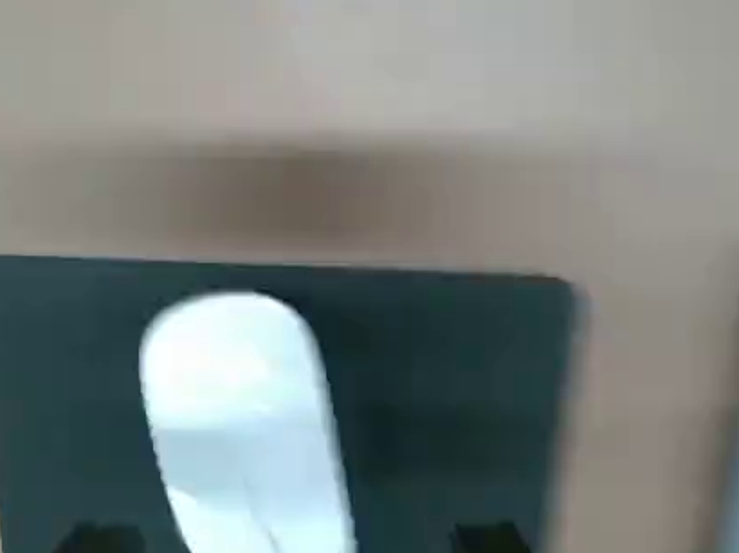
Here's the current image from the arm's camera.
camera range to the mouse located at 247,436 - 9 inches
pixel 249,429 z distance from camera - 9 inches
range to pixel 565,112 - 9 inches
pixel 285,413 z distance from camera - 9 inches
pixel 590,546 camera range - 10 inches
depth of pixel 516,451 - 10 inches
estimated depth of pixel 202,47 - 9 inches
range to pixel 53,244 - 9 inches
